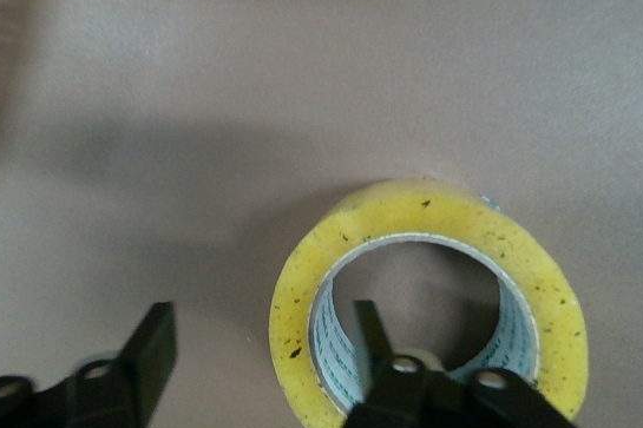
### Is the tape at (432,221) at a distance of less than 5 centimetres from the tips of the gripper fingers? (yes/no)
no

